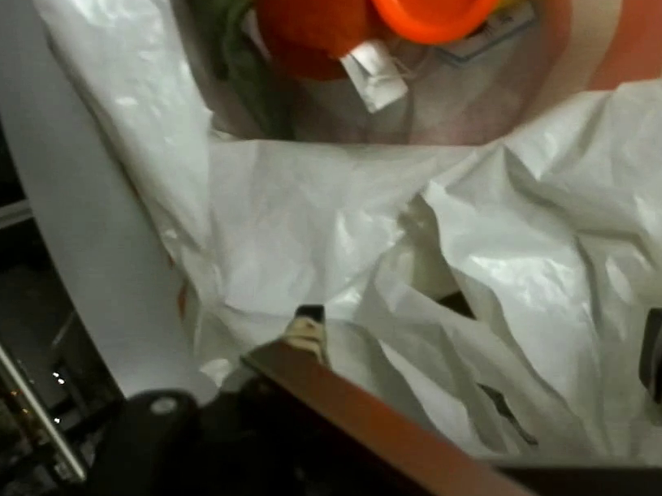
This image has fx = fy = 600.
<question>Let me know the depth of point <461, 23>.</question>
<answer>~199mm</answer>
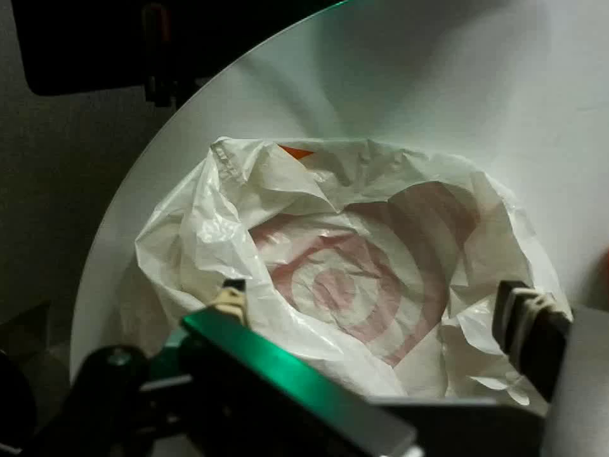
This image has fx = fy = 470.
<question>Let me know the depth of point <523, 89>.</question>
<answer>~414mm</answer>
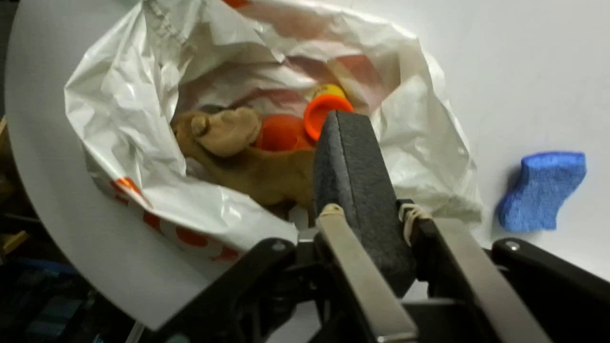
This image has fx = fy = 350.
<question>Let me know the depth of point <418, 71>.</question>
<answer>~357mm</answer>
